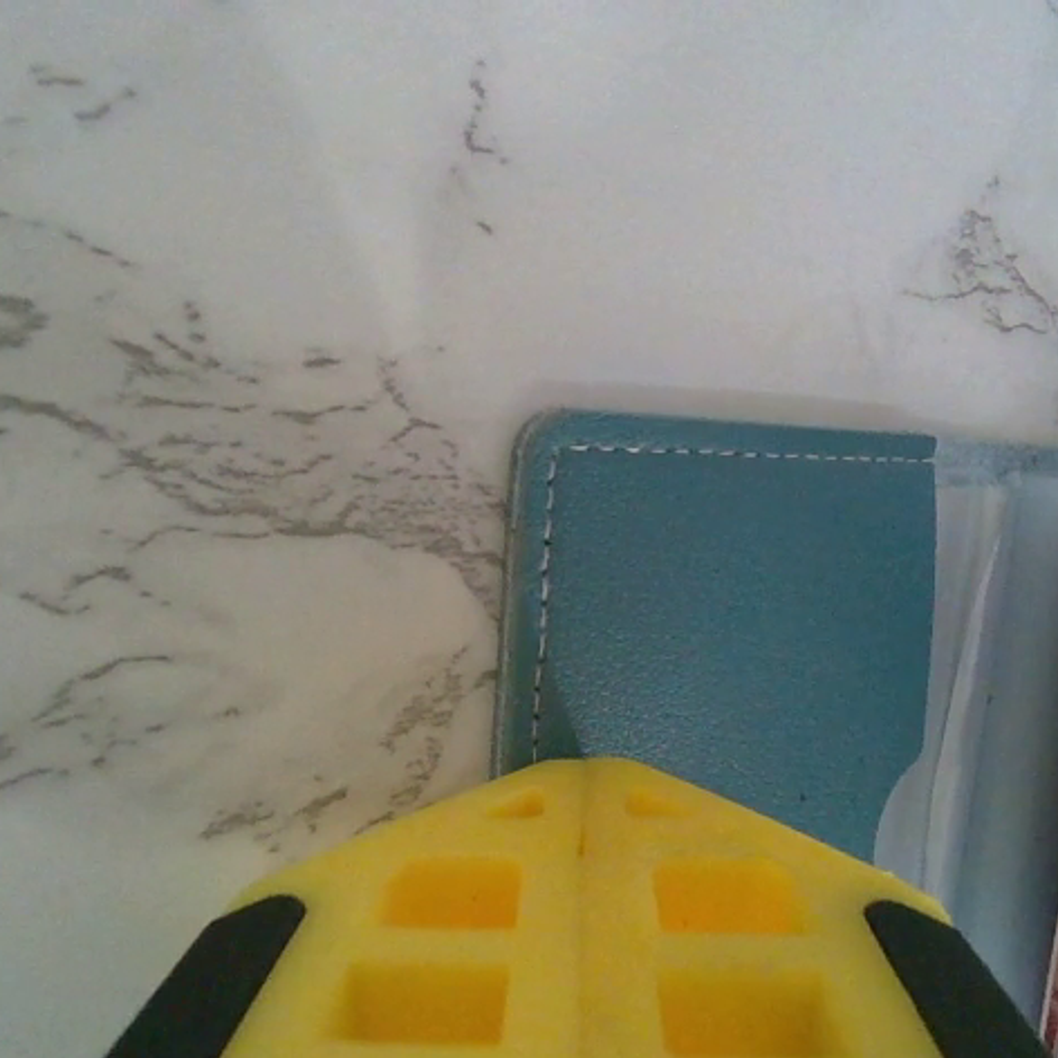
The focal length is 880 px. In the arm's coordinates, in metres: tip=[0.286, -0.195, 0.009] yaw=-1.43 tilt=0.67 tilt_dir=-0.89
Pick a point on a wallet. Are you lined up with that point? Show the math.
Wallet: pixel (837, 628)
Going straight down, the gripper lands at: (580, 806)
Error right in the image ≈ 0.038 m
Error up in the image ≈ 0.014 m
Image right, in the arm's axes = (cos(yaw), sin(yaw)) = (cos(-1.43), sin(-1.43)) = (0.140, -0.990)
Image up, in the arm's axes = (-sin(yaw), cos(yaw)) = (0.990, 0.140)
Move = error right × image right + error up × image up = 0.038 × (0.140, -0.990) + 0.014 × (0.990, 0.140) = (0.019, -0.036) m
Target = tip + move = (0.286, -0.195) + (0.019, -0.036) = (0.305, -0.231) m
Distance to move = √(0.019² + (-0.036)²) = 0.041 m
Lined up (within 0.02 m)? 0.041 ≥ 0.02, so no
